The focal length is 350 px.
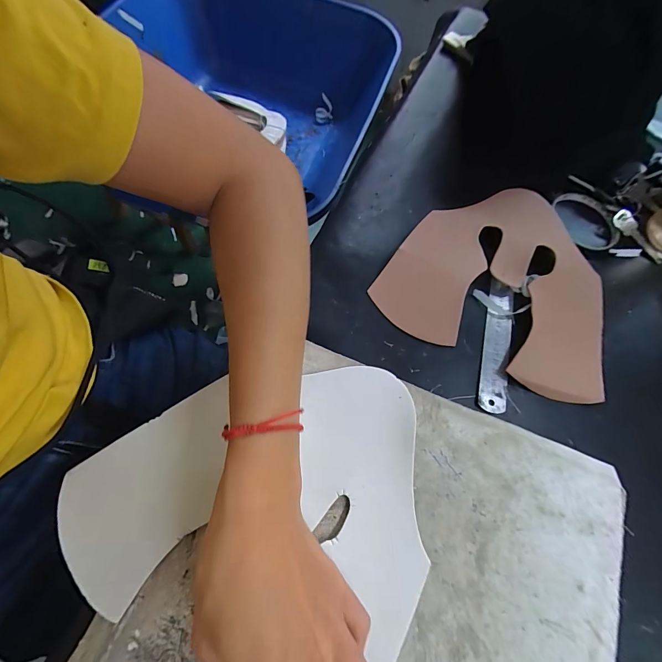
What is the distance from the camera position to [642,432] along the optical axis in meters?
0.320

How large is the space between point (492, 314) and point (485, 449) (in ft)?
0.460

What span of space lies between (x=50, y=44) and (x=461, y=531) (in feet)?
1.132

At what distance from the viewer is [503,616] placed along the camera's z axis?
0.751ft

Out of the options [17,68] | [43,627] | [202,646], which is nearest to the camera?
[17,68]

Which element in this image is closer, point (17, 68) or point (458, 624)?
point (17, 68)

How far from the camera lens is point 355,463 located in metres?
0.246

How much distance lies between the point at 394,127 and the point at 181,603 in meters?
0.485

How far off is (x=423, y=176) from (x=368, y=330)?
0.662 feet

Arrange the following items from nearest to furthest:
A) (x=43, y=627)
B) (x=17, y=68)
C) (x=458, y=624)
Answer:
(x=17, y=68) < (x=458, y=624) < (x=43, y=627)

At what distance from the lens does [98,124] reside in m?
0.157

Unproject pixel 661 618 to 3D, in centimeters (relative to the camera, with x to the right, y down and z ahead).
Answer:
(25.0, 21.8, 26.3)

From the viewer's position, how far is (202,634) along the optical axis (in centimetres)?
16.1

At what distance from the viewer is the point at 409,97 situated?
1.442 feet

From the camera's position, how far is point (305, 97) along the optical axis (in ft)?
2.803

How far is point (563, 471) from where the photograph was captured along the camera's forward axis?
26.8 centimetres

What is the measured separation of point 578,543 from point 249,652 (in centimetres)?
23.4

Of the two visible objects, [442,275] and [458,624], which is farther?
[442,275]

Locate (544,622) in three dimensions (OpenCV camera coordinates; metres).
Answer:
(0.141, 0.193, 0.230)

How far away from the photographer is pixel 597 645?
22.8 centimetres

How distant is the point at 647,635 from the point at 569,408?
167 mm

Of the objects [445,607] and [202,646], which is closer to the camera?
[202,646]

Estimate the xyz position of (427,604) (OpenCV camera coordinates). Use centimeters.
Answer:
(6.3, 17.8, 22.6)
